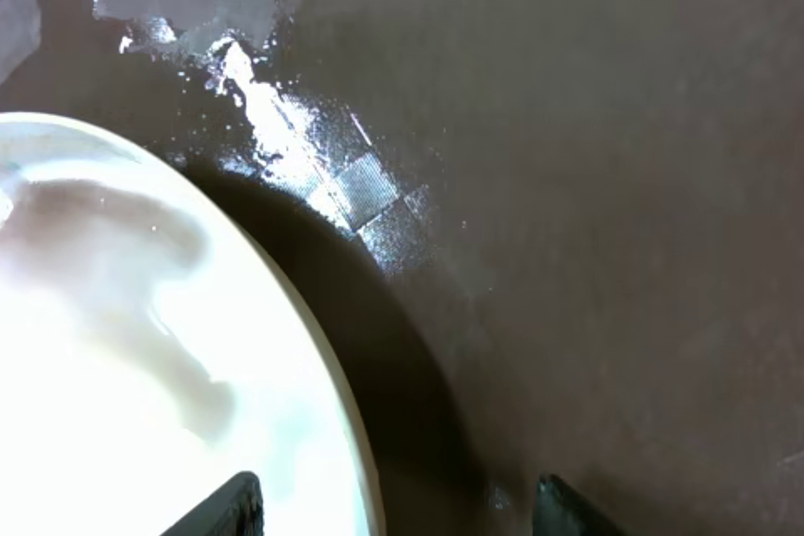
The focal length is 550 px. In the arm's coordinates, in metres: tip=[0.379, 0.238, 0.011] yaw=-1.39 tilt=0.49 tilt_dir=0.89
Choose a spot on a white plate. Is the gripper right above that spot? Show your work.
White plate: pixel (69, 312)
Where the gripper would land: (426, 463)
Error right in the image ≈ -0.089 m
Error up in the image ≈ 0.030 m
Image right, in the arm's axes = (cos(yaw), sin(yaw)) = (cos(-1.39), sin(-1.39)) = (0.180, -0.984)
Image up, in the arm's axes = (-sin(yaw), cos(yaw)) = (0.984, 0.180)
Move = error right × image right + error up × image up = -0.089 × (0.180, -0.984) + 0.030 × (0.984, 0.180) = (0.013, 0.093) m
Target = tip + move = (0.379, 0.238) + (0.013, 0.093) = (0.392, 0.331) m
Length of the move = √(0.013² + 0.093²) = 0.094 m
Lined up (within 0.02 m)? 0.094 ≥ 0.02, so no
